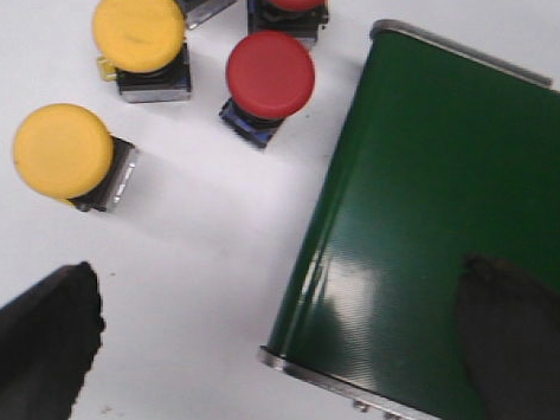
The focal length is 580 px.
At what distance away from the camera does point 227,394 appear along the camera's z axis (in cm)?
30.2

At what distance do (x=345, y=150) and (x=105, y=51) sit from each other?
108 millimetres

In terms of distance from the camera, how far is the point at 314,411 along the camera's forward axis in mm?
306

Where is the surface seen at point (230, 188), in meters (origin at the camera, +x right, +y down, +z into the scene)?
(-0.026, -0.011, 0.308)

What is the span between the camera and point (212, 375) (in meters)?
0.30

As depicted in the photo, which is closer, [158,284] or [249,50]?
[249,50]

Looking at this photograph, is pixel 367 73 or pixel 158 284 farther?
pixel 158 284

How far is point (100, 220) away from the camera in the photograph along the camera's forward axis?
0.30m

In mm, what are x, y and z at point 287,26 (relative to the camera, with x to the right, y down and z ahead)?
(3, -90, 279)

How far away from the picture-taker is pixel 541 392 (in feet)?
0.29

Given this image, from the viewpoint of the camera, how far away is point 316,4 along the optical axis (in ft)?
0.80

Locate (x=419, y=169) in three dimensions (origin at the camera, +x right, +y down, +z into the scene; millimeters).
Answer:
(60, -17, 248)

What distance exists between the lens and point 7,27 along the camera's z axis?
30.5cm

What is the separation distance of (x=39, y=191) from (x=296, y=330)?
0.12m

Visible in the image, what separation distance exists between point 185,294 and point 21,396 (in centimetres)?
22.0

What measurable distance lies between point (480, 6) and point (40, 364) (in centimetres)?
31.6

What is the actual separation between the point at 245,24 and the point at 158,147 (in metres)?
0.08

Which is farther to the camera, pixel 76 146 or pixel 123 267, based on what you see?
pixel 123 267

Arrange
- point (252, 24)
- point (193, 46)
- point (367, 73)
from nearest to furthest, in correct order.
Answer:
point (367, 73), point (252, 24), point (193, 46)

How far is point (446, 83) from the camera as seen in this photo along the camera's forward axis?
251 millimetres

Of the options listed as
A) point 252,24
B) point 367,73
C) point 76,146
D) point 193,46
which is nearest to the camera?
point 76,146

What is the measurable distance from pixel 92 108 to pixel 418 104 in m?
0.17

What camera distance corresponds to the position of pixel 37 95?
30.4cm
